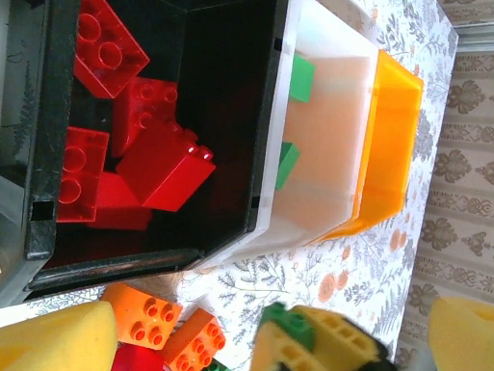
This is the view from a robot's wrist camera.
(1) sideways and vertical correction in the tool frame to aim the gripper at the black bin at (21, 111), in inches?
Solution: The gripper should go 4.4 in left and 1.0 in up.
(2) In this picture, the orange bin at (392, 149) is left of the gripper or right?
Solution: It's right for the orange bin at (392, 149).
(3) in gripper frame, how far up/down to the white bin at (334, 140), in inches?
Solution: Move 1.4 in down.
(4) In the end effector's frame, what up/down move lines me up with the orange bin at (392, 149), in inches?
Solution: Go 3.0 in down.
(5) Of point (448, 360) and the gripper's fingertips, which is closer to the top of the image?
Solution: The gripper's fingertips are closer to the top edge than point (448, 360).
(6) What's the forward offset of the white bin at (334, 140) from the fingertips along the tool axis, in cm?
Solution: About 22.8 cm along the axis.
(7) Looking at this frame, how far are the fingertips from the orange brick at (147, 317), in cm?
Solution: Distance is 17.7 cm.
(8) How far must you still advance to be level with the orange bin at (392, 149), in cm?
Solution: The orange bin at (392, 149) is 30.5 cm ahead.
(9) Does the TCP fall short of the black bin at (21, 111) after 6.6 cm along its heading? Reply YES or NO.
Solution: YES
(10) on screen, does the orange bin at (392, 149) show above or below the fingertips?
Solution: The orange bin at (392, 149) appears above the fingertips in the picture.
